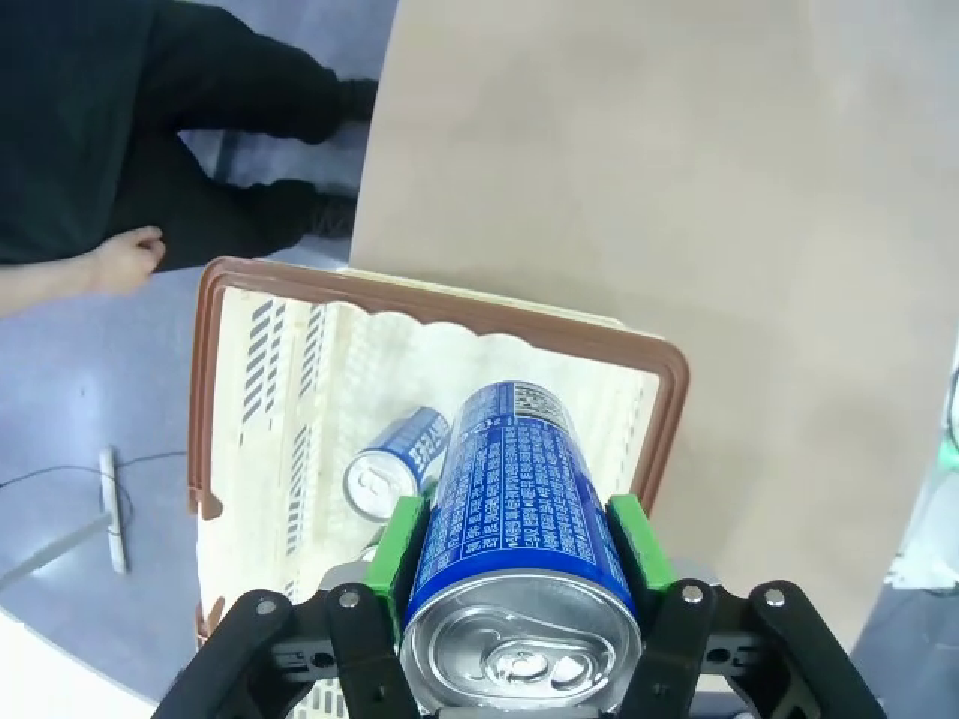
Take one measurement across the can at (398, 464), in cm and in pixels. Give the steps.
True span ≈ 4.5 cm
Endpoints: (376, 439), (421, 489)
Apparent span = √((421 - 376)² + (489 - 439)²) = 67 px
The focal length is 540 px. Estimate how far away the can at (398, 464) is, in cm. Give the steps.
Distance = focal length × true span / apparent span = 540 × 4.5 / 67 = 36.3 cm
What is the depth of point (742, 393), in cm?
42.9
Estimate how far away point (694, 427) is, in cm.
44.0
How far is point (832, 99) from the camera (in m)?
0.37
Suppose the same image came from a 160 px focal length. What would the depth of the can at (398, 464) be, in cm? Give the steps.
Distance = focal length × true span / apparent span = 160 × 4.5 / 67 = 10.7 cm
